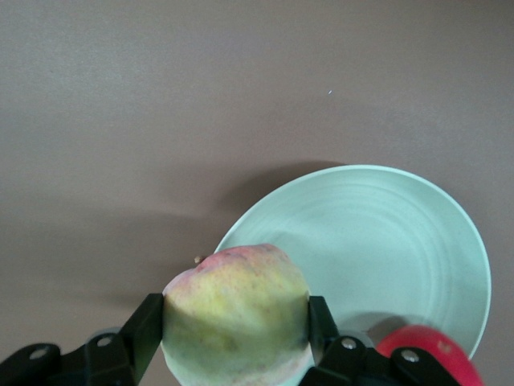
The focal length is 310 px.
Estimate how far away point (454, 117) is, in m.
0.237
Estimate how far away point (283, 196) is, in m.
0.225
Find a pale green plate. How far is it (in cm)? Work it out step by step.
Position in the image: (381, 243)
Edge pixels: (236, 222), (489, 274)
Apparent size = sqrt((489 - 236)^2 + (274 - 222)^2) = 258 px
Physical size: about 19.7 cm
Distance = focal length * physical size / apparent size = 310 * 19.7 / 258 = 23.7 cm
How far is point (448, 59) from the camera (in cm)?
23.1
